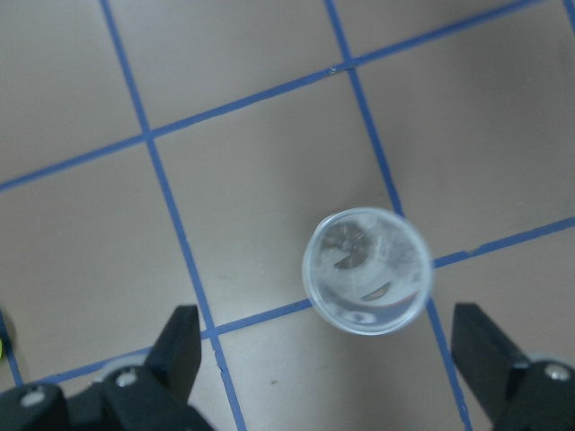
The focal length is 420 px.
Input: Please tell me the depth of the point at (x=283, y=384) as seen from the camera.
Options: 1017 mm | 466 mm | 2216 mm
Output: 466 mm
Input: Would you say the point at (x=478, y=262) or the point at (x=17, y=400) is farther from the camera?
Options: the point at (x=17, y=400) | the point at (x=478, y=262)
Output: the point at (x=478, y=262)
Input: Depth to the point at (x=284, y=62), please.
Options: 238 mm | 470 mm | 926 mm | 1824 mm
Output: 470 mm
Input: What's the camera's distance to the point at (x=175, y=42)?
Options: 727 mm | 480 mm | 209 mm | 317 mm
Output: 480 mm
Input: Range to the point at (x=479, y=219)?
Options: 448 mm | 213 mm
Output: 448 mm
